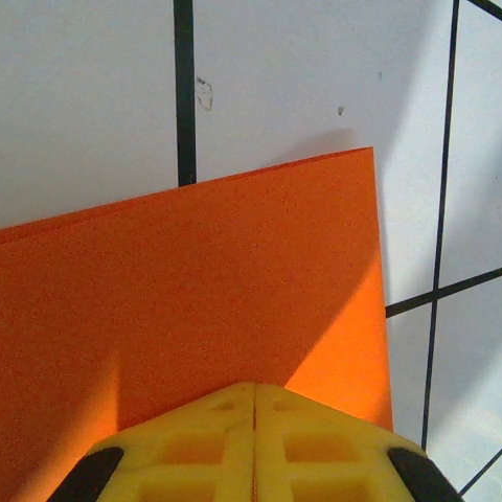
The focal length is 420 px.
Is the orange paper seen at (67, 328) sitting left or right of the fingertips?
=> Easy: left.
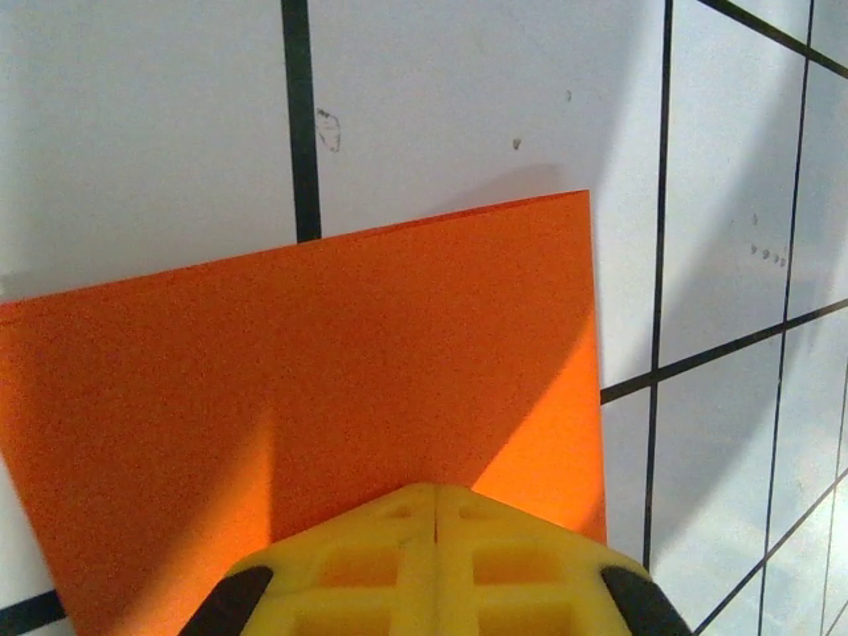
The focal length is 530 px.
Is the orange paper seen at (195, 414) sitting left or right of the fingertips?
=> Easy: left.
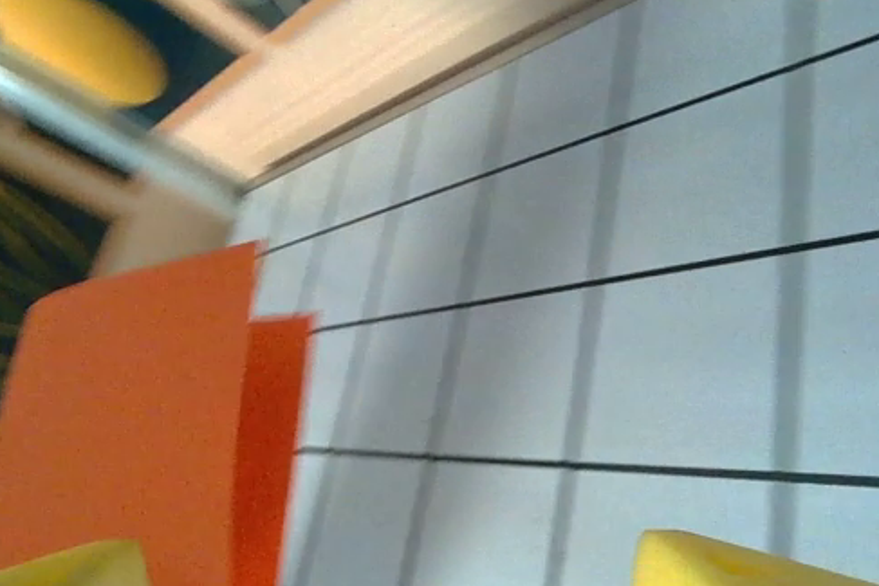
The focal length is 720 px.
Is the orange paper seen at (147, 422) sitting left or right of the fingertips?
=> Easy: left.
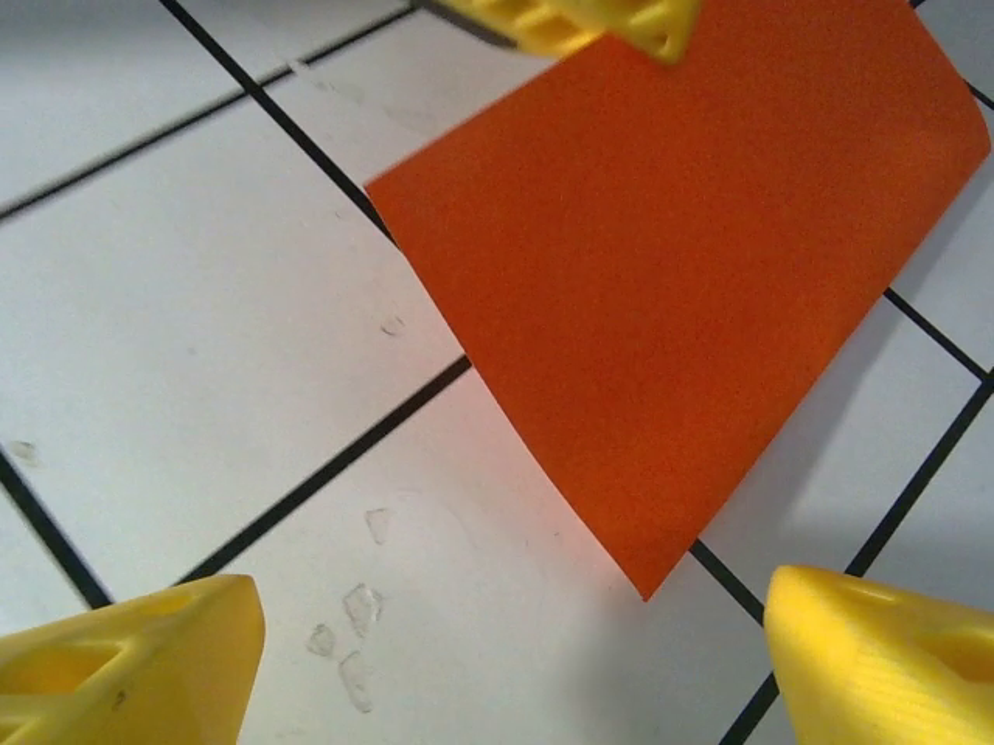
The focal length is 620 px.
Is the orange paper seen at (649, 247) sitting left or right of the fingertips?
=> Easy: right.
